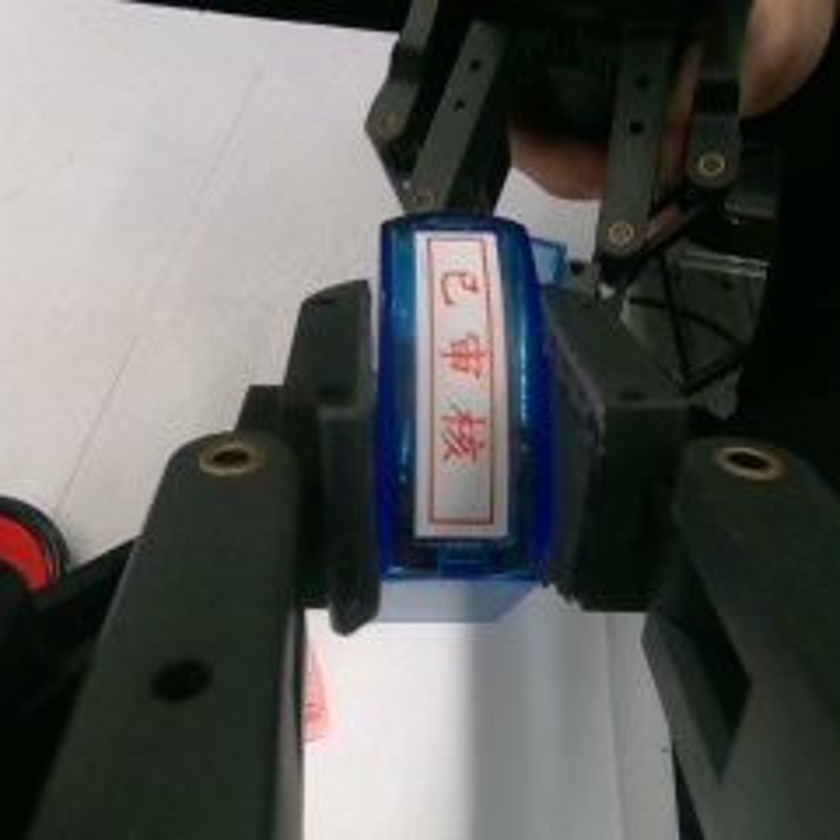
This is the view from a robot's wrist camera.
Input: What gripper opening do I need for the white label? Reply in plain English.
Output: Approximately 1.2 cm.
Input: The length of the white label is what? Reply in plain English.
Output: It's 4.4 cm long.
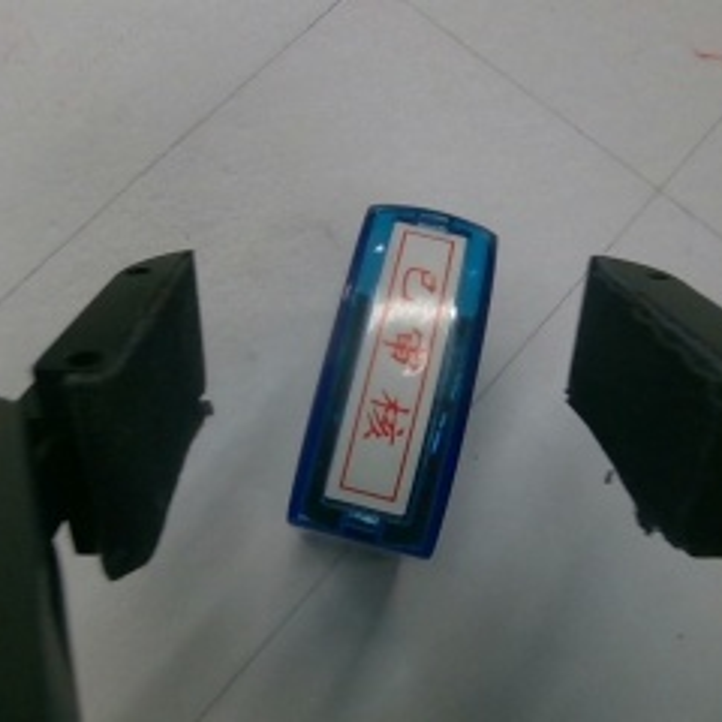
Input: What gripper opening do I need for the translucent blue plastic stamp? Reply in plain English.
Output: Approximately 1.9 cm.
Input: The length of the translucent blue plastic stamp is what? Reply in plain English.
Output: It's 4.5 cm long.
